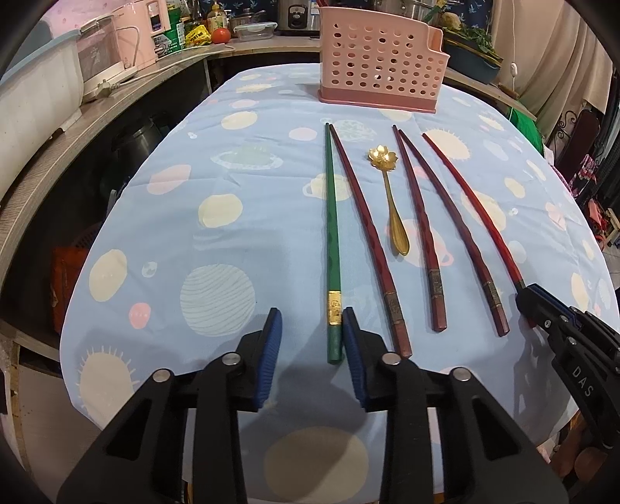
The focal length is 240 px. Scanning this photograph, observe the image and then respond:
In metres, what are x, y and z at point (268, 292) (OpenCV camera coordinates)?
(-0.024, 0.024, 0.134)

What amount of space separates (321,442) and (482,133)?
0.424 m

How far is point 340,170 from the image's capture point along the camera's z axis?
19.6cm

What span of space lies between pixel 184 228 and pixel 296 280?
0.309 feet

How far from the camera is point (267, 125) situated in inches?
9.51

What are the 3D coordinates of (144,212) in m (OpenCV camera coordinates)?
(-0.145, -0.034, 0.169)

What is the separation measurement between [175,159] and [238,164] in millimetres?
80

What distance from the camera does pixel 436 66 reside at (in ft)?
0.730

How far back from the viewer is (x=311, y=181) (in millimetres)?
186

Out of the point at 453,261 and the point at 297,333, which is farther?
the point at 453,261

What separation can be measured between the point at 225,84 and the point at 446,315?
498 mm

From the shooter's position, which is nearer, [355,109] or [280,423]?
[280,423]

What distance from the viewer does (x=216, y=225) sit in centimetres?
16.1

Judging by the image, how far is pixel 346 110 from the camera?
264 millimetres

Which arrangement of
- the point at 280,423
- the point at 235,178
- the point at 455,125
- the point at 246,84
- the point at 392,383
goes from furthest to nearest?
the point at 246,84
the point at 455,125
the point at 235,178
the point at 280,423
the point at 392,383

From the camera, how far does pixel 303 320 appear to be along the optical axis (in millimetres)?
126

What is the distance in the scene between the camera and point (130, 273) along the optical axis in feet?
0.451
